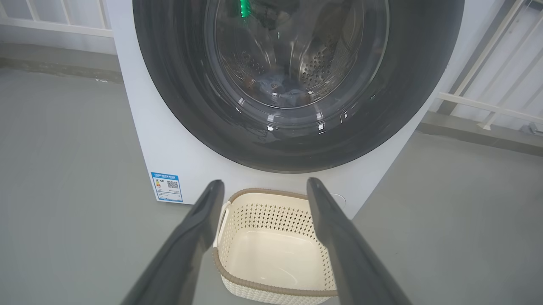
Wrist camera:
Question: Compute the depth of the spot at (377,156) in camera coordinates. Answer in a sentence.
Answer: The camera is separated from the spot at (377,156) by 47.7 centimetres.

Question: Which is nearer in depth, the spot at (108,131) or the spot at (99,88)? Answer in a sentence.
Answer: Checking the spot at (108,131) against the spot at (99,88), the one with less depth is the spot at (108,131).

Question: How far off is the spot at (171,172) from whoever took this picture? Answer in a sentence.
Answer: In this image, the depth of the spot at (171,172) is roughly 49.8 centimetres.

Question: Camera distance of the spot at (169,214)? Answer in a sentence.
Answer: The spot at (169,214) lies at roughly 56.0 centimetres from the camera.

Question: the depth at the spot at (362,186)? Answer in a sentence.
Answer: The picture puts the spot at (362,186) at a depth of 53.9 centimetres.

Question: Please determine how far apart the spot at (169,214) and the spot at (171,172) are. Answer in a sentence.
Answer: Measured in 3D, the distance from the spot at (169,214) to the spot at (171,172) is 14.2 centimetres.

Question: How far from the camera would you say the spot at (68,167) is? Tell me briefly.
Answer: The depth at the spot at (68,167) is 61.4 centimetres.

